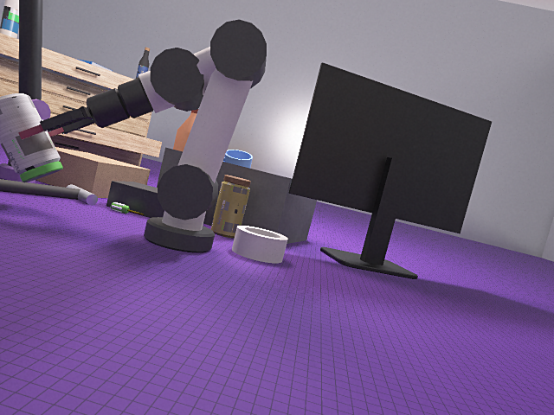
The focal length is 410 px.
For this image, is the jar @ (230, 206) less than 2000 millimeters away from the camera? Return a boolean.
=> True
Work out how far pixel (217, 159) is from the camera's viewpoint.
=> 735 millimeters.
Depth reading at pixel (104, 167)?
=> 1052 millimeters.
Judge whether the hammer @ (48, 191) lies more than 700 millimeters away from the camera. Return a boolean.
=> True
Would you say pixel (415, 143) or pixel (203, 401) is farther from the camera?
=> Pixel (415, 143).
camera to pixel (94, 187) distance pls
=> 1039 millimeters.
Estimate the camera's range to pixel (20, 155).
=> 703 millimeters.
Let me know the depth of pixel (354, 100).
=> 990 millimeters.
